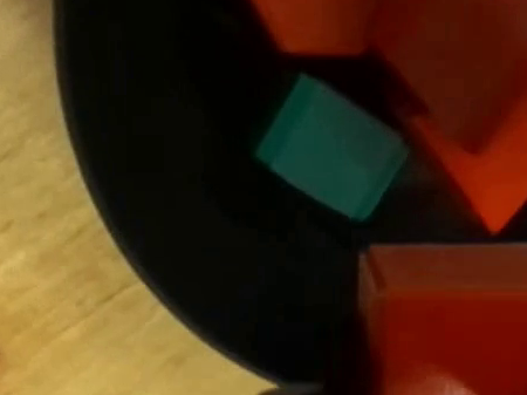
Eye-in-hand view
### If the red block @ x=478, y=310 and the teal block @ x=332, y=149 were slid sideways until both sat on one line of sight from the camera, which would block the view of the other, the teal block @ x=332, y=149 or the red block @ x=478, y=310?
the red block

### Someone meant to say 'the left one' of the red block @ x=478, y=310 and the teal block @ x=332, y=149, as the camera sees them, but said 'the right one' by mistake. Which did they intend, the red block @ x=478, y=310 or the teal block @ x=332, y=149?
the teal block

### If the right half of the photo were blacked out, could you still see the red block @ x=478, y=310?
no

